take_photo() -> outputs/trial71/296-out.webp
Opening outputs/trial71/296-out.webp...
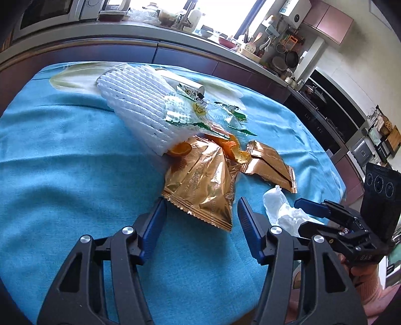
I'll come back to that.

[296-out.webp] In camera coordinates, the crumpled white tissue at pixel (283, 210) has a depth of 15 cm.
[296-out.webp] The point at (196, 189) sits 13 cm from the camera.
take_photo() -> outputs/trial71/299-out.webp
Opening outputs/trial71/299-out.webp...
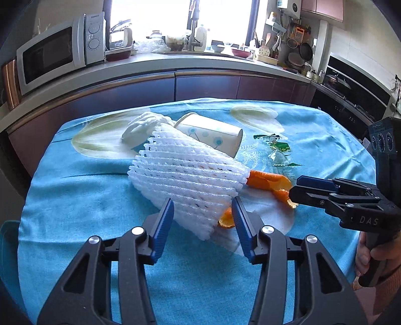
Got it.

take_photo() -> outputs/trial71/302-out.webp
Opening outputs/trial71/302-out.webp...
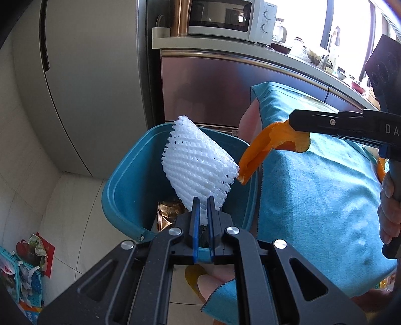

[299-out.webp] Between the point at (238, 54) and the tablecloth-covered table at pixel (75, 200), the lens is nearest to the tablecloth-covered table at pixel (75, 200).
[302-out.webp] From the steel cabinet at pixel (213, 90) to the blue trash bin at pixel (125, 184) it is 48 cm.
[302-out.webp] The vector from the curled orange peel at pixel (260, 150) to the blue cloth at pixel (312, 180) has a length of 8 cm.
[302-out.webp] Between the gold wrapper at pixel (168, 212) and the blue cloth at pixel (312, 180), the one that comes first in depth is the blue cloth.
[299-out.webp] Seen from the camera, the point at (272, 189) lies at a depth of 17 cm.
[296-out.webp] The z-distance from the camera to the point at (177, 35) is 43 cm.
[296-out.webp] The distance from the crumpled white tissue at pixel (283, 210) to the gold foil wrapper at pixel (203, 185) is 10 cm.
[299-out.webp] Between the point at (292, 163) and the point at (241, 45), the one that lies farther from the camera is the point at (241, 45).
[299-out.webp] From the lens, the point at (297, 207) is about 16 cm away.
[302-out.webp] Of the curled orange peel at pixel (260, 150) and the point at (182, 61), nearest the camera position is the curled orange peel at pixel (260, 150).
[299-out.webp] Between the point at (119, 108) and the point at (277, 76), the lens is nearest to the point at (119, 108).
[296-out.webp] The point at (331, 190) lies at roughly 31 cm from the camera.
